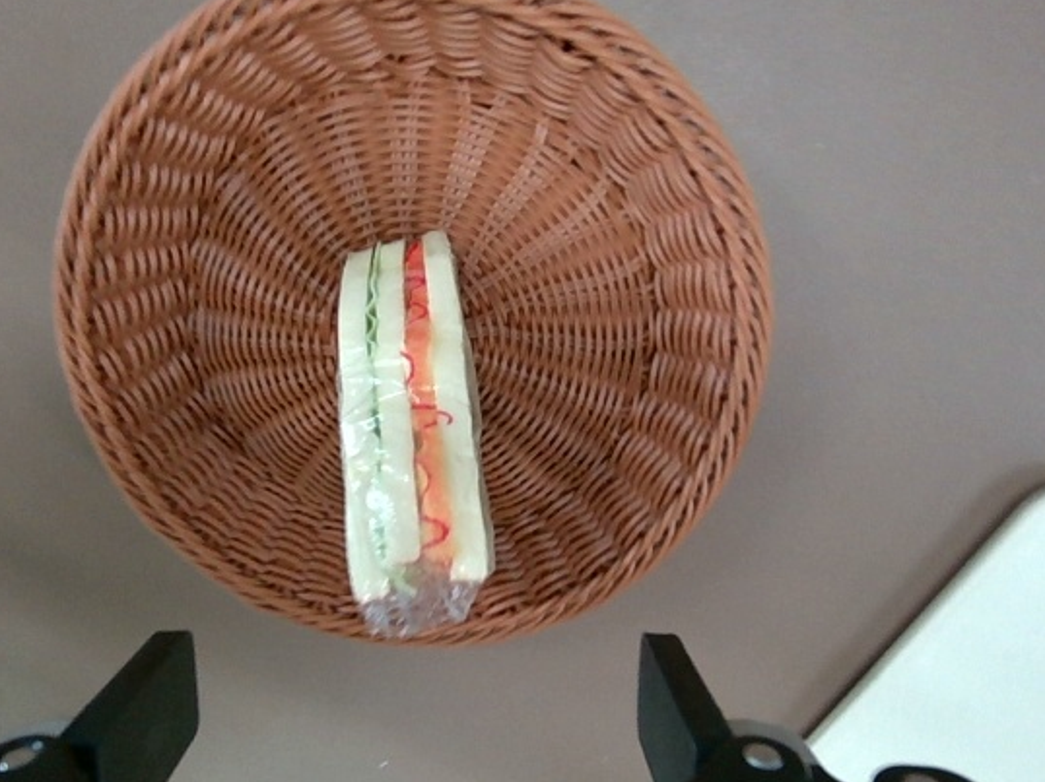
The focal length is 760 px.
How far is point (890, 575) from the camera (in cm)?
39.3
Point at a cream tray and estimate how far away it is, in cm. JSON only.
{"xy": [999, 703], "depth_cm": 41.3}
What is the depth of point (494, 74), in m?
0.308
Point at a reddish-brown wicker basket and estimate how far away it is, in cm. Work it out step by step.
Location: (630, 220)
Edge pixels: (55, 297), (770, 297)
Apparent size = 770 - 55 = 715 px
True size: about 29.1 cm
Distance = focal length * true size / apparent size = 760 * 29.1 / 715 = 30.9 cm
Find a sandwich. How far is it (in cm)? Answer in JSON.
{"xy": [408, 445], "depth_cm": 27.6}
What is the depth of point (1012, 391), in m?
0.356
